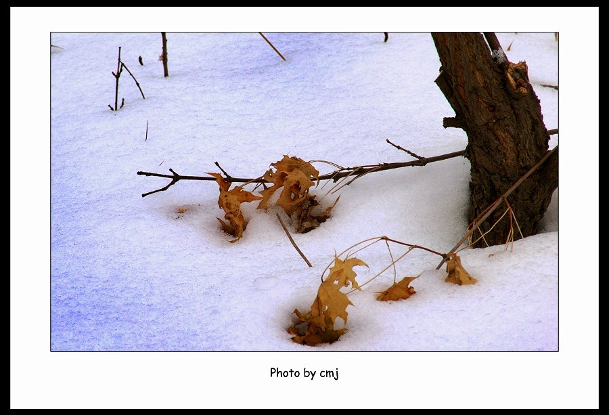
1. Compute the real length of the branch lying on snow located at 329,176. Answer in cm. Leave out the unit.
88
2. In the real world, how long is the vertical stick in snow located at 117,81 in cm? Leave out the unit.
16
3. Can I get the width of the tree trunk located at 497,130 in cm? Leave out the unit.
15
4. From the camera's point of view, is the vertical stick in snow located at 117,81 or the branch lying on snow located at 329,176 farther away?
vertical stick in snow
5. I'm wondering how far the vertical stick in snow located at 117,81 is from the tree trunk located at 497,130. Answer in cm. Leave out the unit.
99
